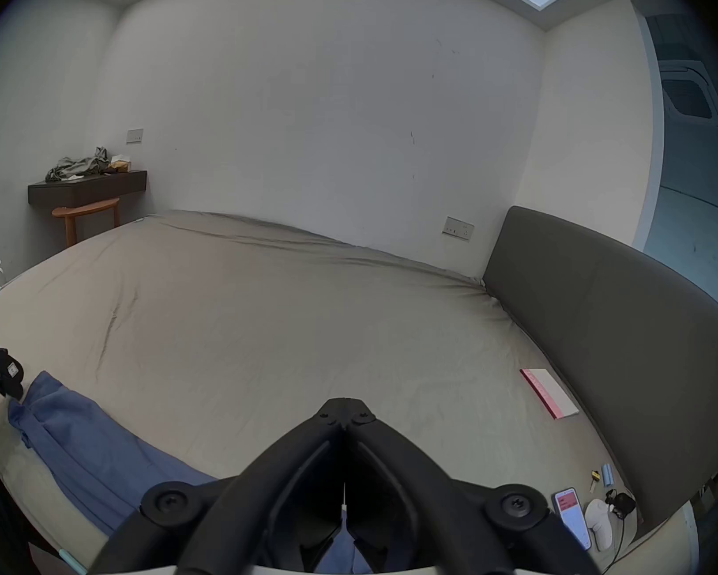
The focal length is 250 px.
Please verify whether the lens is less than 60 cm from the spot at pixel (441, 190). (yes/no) No.
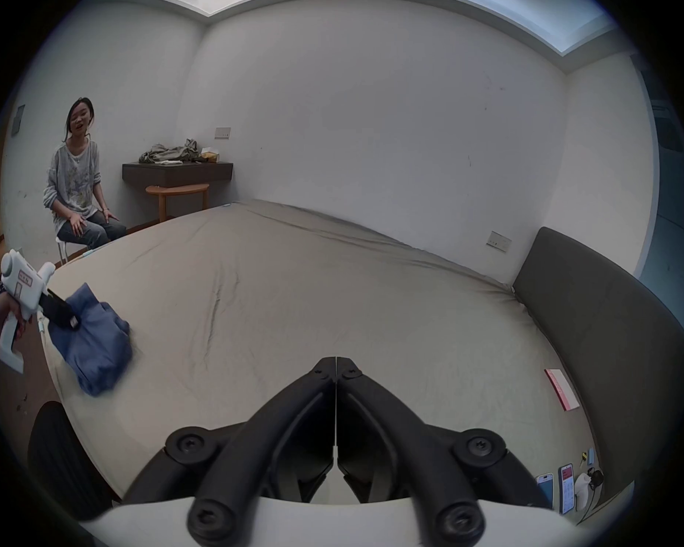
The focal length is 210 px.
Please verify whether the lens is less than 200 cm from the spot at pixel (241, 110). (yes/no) Yes.
